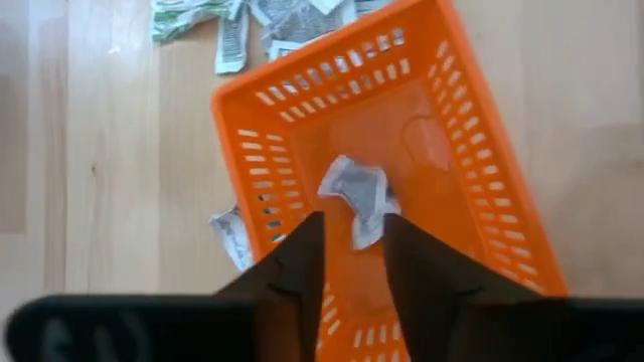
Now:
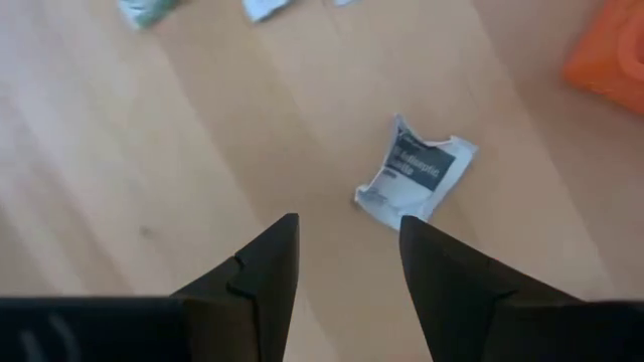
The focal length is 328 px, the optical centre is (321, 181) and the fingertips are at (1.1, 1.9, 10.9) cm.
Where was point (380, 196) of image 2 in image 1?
[229, 229]
